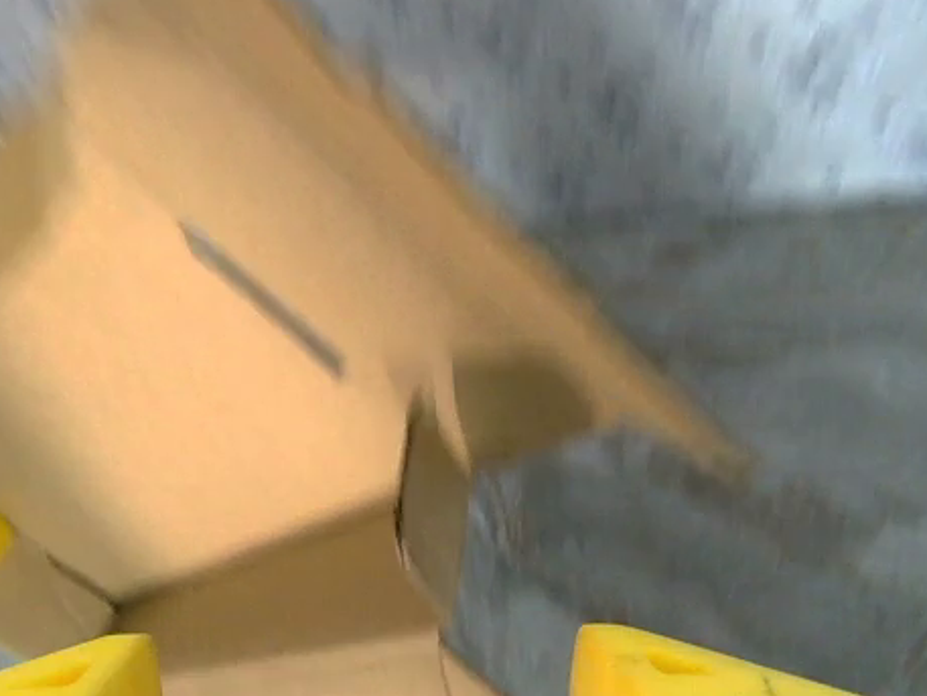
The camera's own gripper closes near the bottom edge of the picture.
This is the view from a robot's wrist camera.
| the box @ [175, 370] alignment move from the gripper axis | left by 5.9 centimetres, down by 3.7 centimetres |
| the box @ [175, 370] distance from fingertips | 17.4 centimetres |
